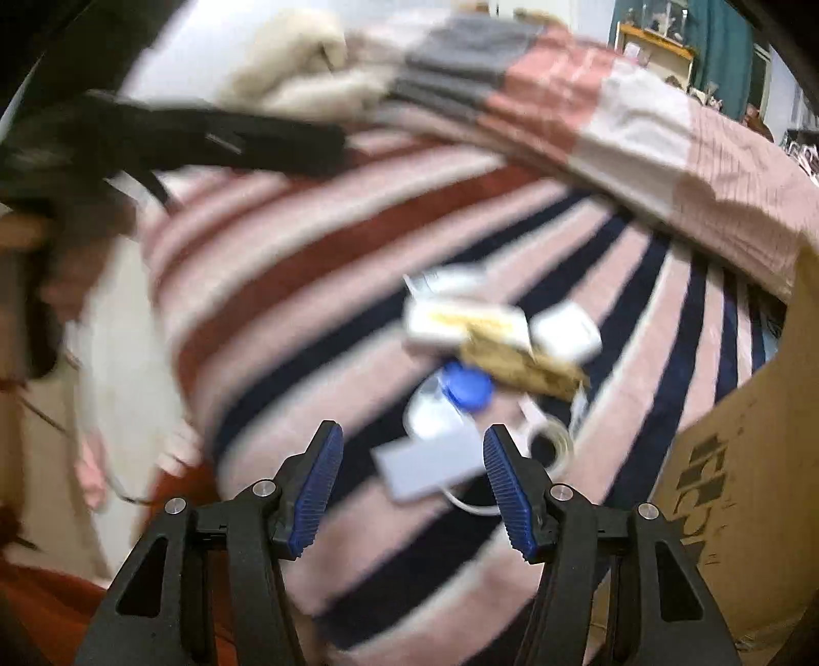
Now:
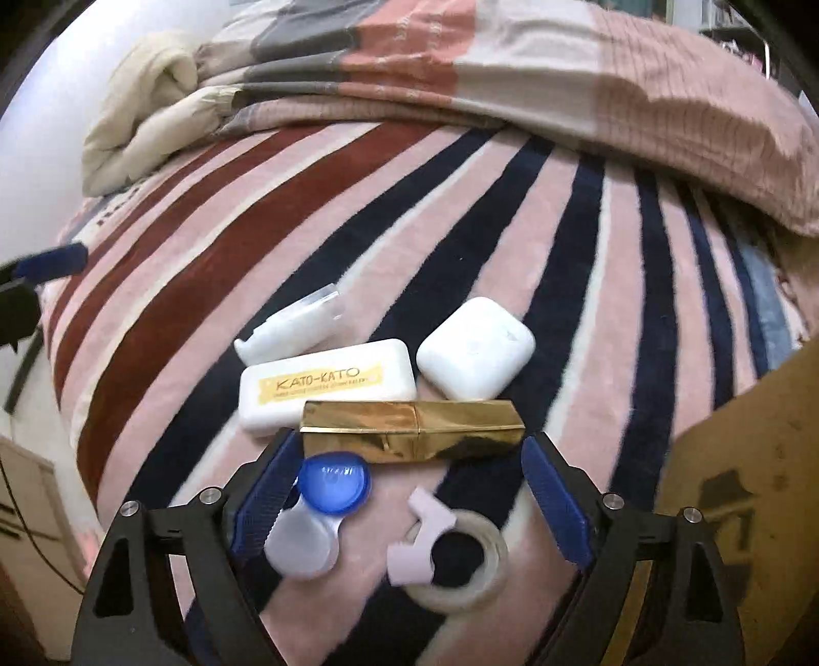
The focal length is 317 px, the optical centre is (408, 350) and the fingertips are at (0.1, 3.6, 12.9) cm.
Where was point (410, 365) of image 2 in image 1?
[527, 330]
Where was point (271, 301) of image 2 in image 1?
[424, 263]
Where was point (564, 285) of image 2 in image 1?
[624, 318]
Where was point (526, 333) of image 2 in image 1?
[598, 336]
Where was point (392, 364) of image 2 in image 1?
[518, 326]
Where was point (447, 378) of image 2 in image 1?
[546, 347]
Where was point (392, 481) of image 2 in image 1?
[505, 398]
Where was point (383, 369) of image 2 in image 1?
[512, 327]
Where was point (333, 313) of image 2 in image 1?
[477, 282]
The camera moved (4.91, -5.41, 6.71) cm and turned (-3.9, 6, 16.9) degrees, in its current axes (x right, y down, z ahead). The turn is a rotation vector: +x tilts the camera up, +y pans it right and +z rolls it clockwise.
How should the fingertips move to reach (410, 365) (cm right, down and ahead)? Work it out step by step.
In image 1: (527, 330)
Lens distortion: small
With the camera's turn undone = (527, 330) rotated by (3.9, -6, -16.9) degrees = (478, 281)
Parallax in y = 281 - 365 = -84 px
Pixels from centre = 281 - 350 = -69 px
Depth = (focal length * move down - pixels from centre * move ahead) / parallax = (317 * (-5.41) - (-69) * 6.71) / (-84) = (-1714.97 - (-462.99)) / (-84) = -1251.98 / (-84) = 14.9 cm
Right of the camera = (x - centre x) * depth / focal length = (410 - 408) * 14.9 / 317 = 0.1 cm
Down from the camera = (y - centre y) * depth / focal length = (365 - 350) * 14.9 / 317 = 0.7 cm
Offset = (right, down, depth) - fingertips = (0.1, 0.7, 14.9) - (0.1, 3.6, 12.9) = (0.0, -2.9, 2.0) cm
Would closing now pinch that exact spot? no
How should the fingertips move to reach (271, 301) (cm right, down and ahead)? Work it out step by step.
In image 1: (424, 263)
Lens distortion: too large to triangulate
Estimated depth: about 17.7 cm
Right of the camera: about -8.3 cm
Down from the camera: about -2.9 cm
Offset = (right, down, depth) - fingertips = (-8.3, -2.9, 17.7) - (0.1, 3.6, 12.9) = (-8.4, -6.5, 4.8) cm
Would closing now pinch that exact spot? no
